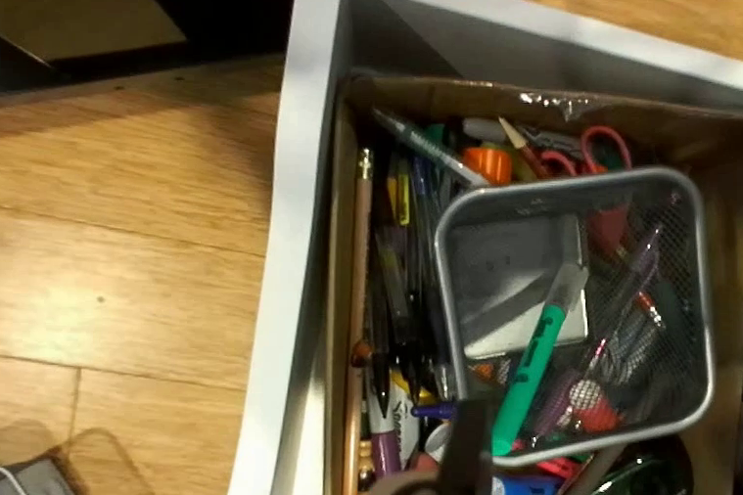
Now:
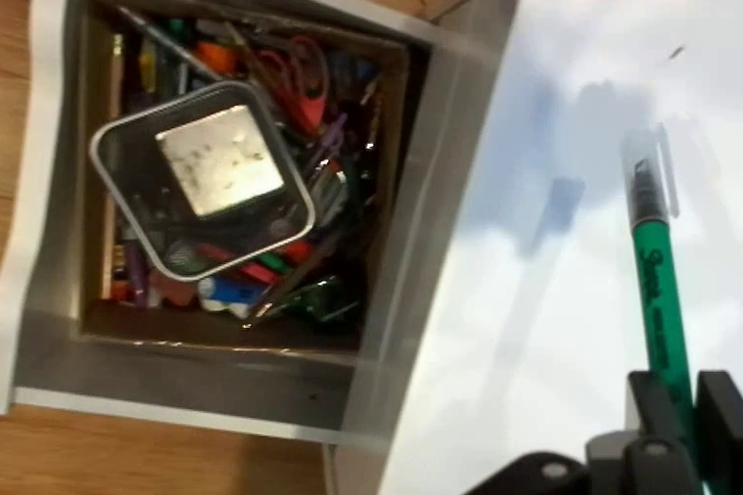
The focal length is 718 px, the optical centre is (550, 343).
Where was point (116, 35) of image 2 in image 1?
[365, 150]
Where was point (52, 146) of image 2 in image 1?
[296, 308]
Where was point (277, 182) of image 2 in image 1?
[581, 326]
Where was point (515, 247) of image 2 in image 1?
out of view
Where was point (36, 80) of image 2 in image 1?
[275, 215]
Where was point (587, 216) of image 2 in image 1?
out of view
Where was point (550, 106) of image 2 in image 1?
out of view
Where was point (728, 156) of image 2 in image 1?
out of view
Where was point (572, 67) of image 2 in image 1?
out of view
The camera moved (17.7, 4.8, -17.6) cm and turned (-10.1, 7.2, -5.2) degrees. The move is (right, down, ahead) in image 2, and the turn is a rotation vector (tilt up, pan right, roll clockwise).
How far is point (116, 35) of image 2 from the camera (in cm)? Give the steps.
Match in image 1: (365, 150)
Lens distortion: small
Without the rotation = (365, 150) rotated by (10.1, -7.2, 5.2) degrees = (275, -29)
Parallax in x = 275 − 116 = 159 px
Pixels from centre = 275 − 550 = -275 px
Depth = (focal length × move right − pixels from centre × move ahead) / parallax = (718 × 17.7 − (-275) × (-17.6)) / 159 = (12708.6 − 4840) / 159 = 7868.6 / 159 = 49.5 cm
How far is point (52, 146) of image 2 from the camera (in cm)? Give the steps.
Match in image 1: (296, 308)
Lens distortion: small
Without the rotation = (296, 308) rotated by (10.1, -7.2, 5.2) degrees = (191, 144)
Parallax in x = 191 − 52 = 139 px
Pixels from centre = 191 − 550 = -359 px
Depth = (focal length × move right − pixels from centre × move ahead) / parallax = (718 × 17.7 − (-359) × (-17.6)) / 139 = (12708.6 − 6318.4) / 139 = 6390.2 / 139 = 46.0 cm
